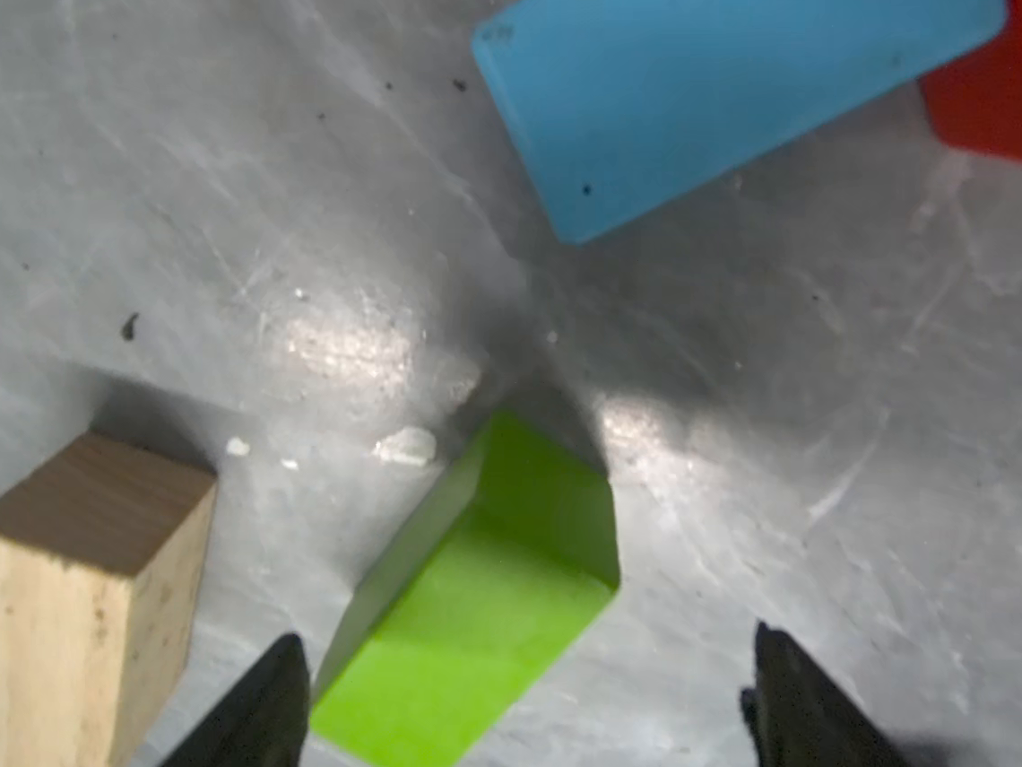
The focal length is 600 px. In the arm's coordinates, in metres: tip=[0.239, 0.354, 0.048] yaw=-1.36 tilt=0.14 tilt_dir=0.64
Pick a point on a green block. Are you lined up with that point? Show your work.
Green block: at (467, 609)
Where the gripper would land: (511, 629)
Error right in the picture ≈ -0.007 m
Error up in the picture ≈ 0.004 m
Picture right, in the arm's axes = (cos(yaw), sin(yaw)) = (cos(-1.36), sin(-1.36)) = (0.209, -0.978)
Picture up, in the arm's axes = (-sin(yaw), cos(yaw)) = (0.978, 0.209)
Move = error right * picture right + error up * picture up = -0.007 * (0.209, -0.978) + 0.004 * (0.978, 0.209) = (0.002, 0.008) m
Target = tip + move = (0.239, 0.354) + (0.002, 0.008) = (0.241, 0.362) m
Length of the move = sqrt(0.002^2 + 0.008^2) = 0.008 m
Lined up (within 0.02 m)? 0.008 < 0.02, so yes
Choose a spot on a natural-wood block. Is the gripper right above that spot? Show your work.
Natural-wood block: at (77, 609)
Where the gripper would land: (511, 629)
Error right in the picture ≈ -0.078 m
Error up in the picture ≈ -0.001 m
Picture right, in the arm's axes = (cos(yaw), sin(yaw)) = (cos(-1.36), sin(-1.36)) = (0.209, -0.978)
Picture up, in the arm's axes = (-sin(yaw), cos(yaw)) = (0.978, 0.209)
Move = error right * picture right + error up * picture up = -0.078 * (0.209, -0.978) + (-0.001) * (0.978, 0.209) = (-0.017, 0.076) m
Target = tip + move = (0.239, 0.354) + (-0.017, 0.076) = (0.222, 0.430) m
Length of the move = sqrt((-0.017)^2 + 0.076^2) = 0.078 m
Lined up (within 0.02 m)? 0.078 >= 0.02, so no
